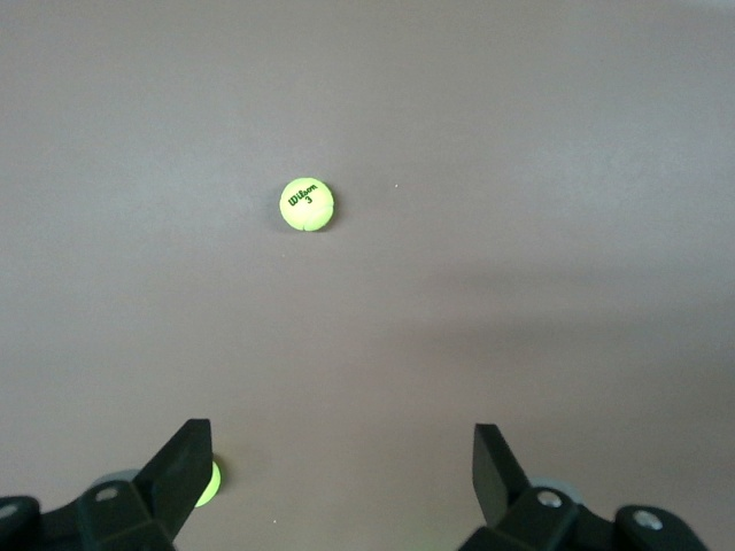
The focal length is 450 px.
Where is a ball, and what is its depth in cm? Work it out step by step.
Position in the image: (307, 201)
Edges: (279, 204), (333, 204)
Size in pixels = 333 - 279 = 54 px
Actual size: about 6.8 cm
Depth = focal length * actual size / size in pixels = 450 * 6.8 / 54 = 56.7 cm
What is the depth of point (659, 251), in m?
0.630
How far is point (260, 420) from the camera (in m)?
0.648
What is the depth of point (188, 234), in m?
0.613
